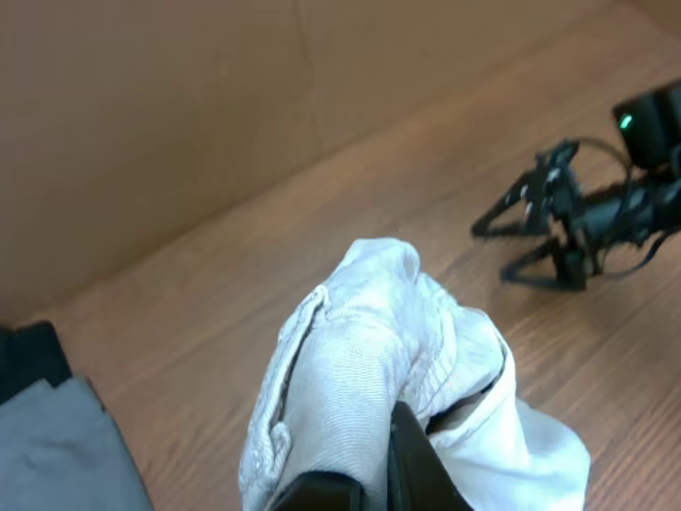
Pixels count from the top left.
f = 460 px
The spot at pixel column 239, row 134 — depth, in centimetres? 58.4 centimetres.
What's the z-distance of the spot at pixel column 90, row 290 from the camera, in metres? 0.651 metres.
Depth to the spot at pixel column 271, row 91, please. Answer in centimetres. 55.9 centimetres.
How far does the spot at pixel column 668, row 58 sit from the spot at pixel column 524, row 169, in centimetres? 38.6 centimetres.
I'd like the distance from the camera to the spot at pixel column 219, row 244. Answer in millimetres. 668 millimetres.
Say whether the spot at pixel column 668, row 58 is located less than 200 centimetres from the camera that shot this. Yes.
